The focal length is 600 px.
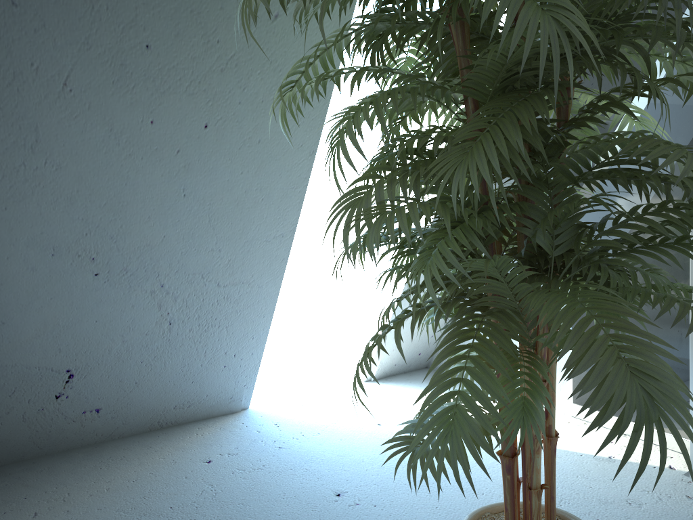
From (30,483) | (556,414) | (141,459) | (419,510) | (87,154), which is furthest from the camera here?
(556,414)

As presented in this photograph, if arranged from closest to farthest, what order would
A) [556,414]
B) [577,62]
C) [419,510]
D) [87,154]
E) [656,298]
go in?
[656,298] < [577,62] < [87,154] < [419,510] < [556,414]

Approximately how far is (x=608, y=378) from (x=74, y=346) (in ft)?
6.35

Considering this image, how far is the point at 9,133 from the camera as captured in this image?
159 cm

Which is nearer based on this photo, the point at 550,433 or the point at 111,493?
the point at 550,433

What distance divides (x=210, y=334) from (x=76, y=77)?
1.20 m

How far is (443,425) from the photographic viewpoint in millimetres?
973

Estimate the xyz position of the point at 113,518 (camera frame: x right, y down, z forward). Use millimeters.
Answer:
(-756, 837, 1947)

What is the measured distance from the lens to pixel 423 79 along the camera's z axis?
115 cm

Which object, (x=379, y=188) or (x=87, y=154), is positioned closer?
(x=379, y=188)

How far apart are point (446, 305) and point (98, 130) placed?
1.11 m

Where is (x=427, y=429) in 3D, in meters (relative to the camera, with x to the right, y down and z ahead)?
(0.13, 0.28, 0.98)

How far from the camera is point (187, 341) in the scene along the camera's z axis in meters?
2.43

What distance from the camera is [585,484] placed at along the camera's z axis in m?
2.01

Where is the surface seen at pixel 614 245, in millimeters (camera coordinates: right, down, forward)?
(448, -24, 1001)

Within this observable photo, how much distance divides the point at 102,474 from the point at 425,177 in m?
1.90

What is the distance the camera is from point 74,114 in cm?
163

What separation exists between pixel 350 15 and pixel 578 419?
1892 millimetres

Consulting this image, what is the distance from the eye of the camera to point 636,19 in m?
0.98

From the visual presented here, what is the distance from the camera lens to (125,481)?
2214mm

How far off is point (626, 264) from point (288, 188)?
1.34 metres

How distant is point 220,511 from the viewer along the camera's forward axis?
1.95 m

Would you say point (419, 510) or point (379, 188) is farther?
point (419, 510)
